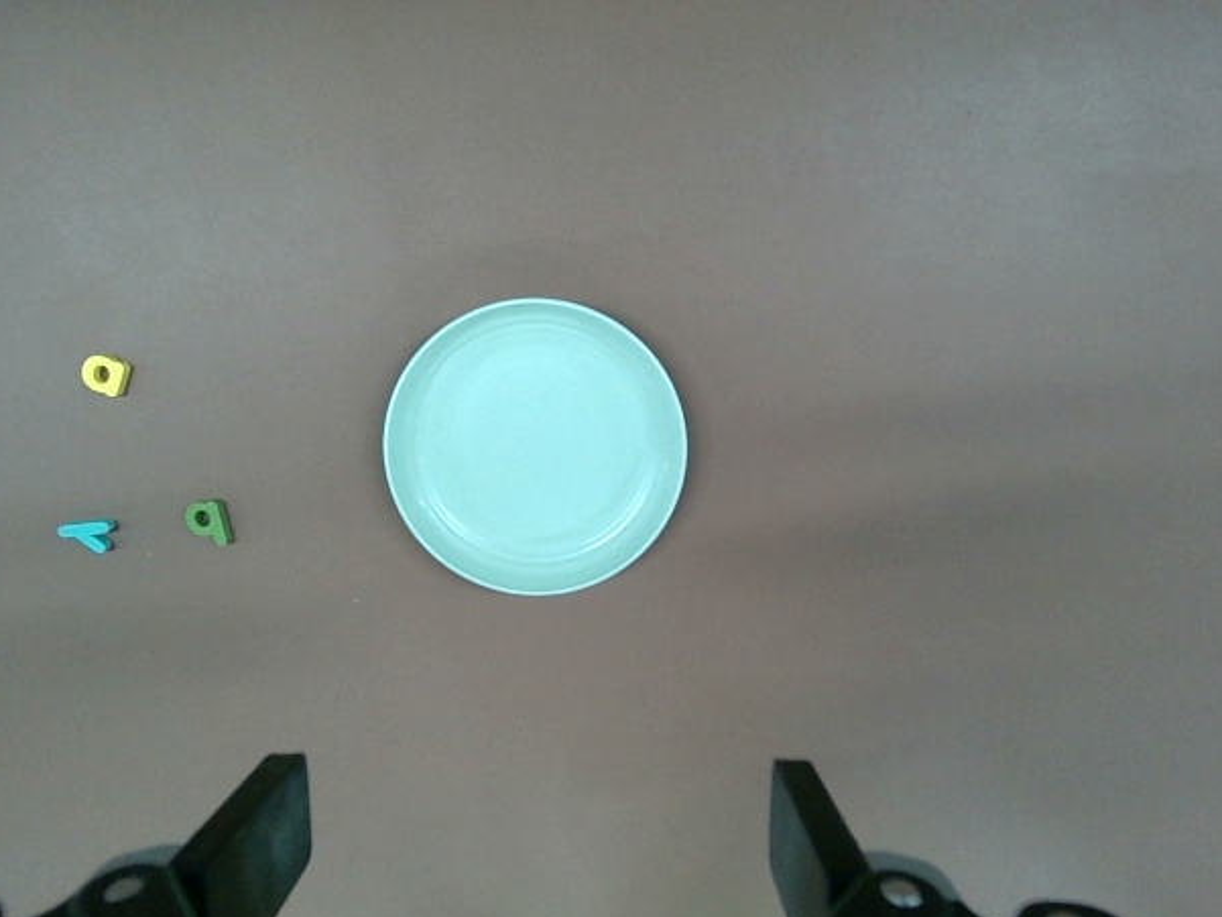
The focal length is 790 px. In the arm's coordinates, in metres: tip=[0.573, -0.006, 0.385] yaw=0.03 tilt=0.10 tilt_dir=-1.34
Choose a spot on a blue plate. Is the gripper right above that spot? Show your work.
Blue plate: at (537, 442)
Spot straight below the gripper: (565, 457)
Offset right in the picture ~ -0.019 m
Offset up in the picture ~ 0.011 m
Picture right, in the arm's axes = (cos(yaw), sin(yaw)) = (cos(0.03), sin(0.03)) = (1.000, 0.030)
Picture up, in the arm's axes = (-sin(yaw), cos(yaw)) = (-0.030, 1.000)
Move = offset right * picture right + offset up * picture up = -0.019 * (1.000, 0.030) + 0.011 * (-0.030, 1.000) = (-0.019, 0.010) m
Goal = tip + move = (0.573, -0.006) + (-0.019, 0.010) = (0.554, 0.004) m
Length of the move = sqrt((-0.019)**2 + 0.010**2) = 0.021 m
Lined up (within 0.02 m)? 0.021 >= 0.02, so no
